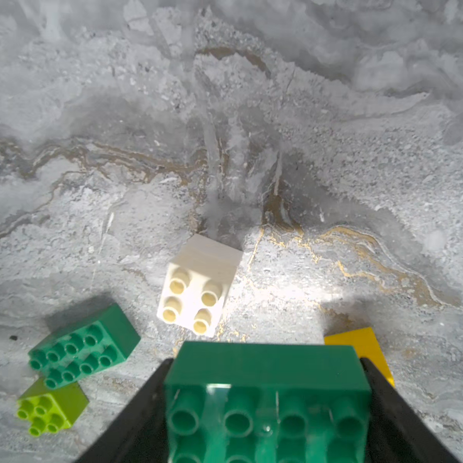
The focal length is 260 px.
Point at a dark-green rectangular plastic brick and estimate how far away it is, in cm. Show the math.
Location: (262, 402)
Opposite edges: (166, 402), (369, 402)
Apparent size = 369 - 166 = 203 px
Real size ~ 5.6 cm
Distance from the camera = focal length * real size / apparent size = 260 * 5.6 / 203 = 7.2 cm
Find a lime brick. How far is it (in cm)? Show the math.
Location: (52, 410)
Opposite edges: (31, 386), (71, 426)
Apparent size = sqrt((71 - 31)**2 + (426 - 386)**2) = 57 px
Real size ~ 4.2 cm
Distance from the camera = focal length * real size / apparent size = 260 * 4.2 / 57 = 19.2 cm
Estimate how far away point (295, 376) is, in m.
0.074
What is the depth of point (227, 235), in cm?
15.9
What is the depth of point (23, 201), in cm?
16.2
